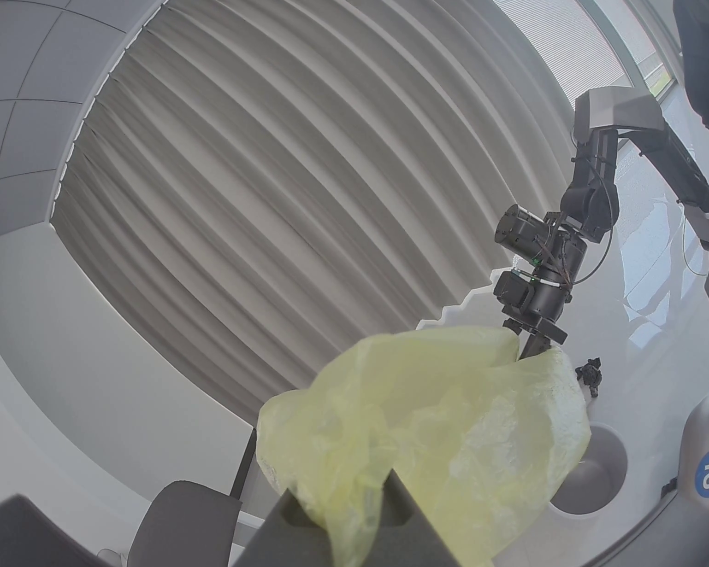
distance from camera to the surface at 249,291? around 1.45 metres
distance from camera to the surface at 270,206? around 1.29 metres
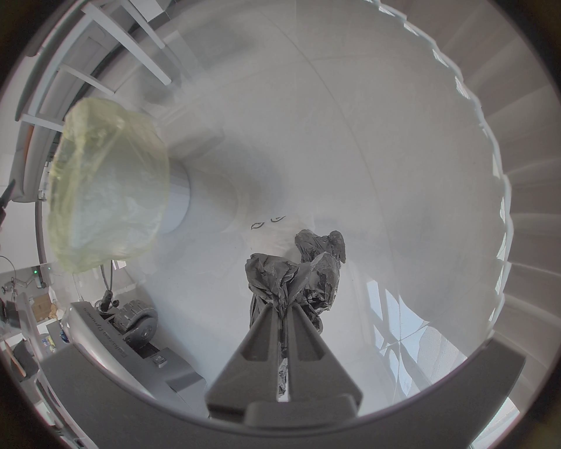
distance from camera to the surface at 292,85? around 0.38 metres
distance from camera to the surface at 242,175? around 0.36 metres
